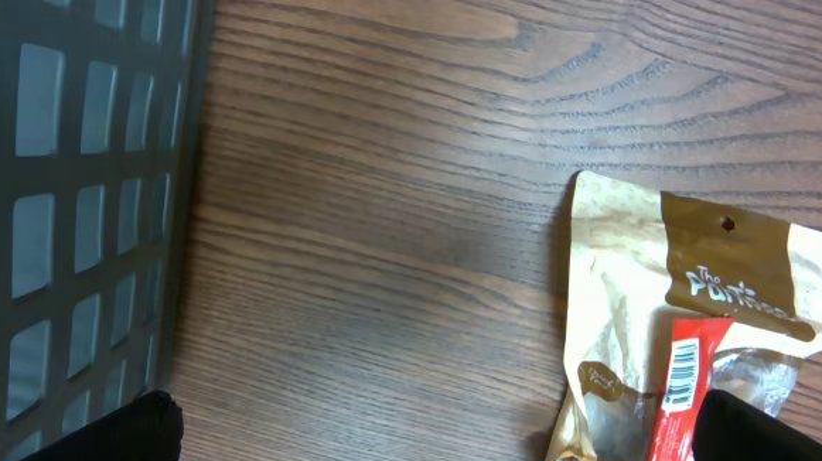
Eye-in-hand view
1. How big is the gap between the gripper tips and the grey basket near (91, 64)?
14.6 centimetres.
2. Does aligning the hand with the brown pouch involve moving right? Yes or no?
Yes.
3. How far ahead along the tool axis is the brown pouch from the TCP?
11.9 centimetres.
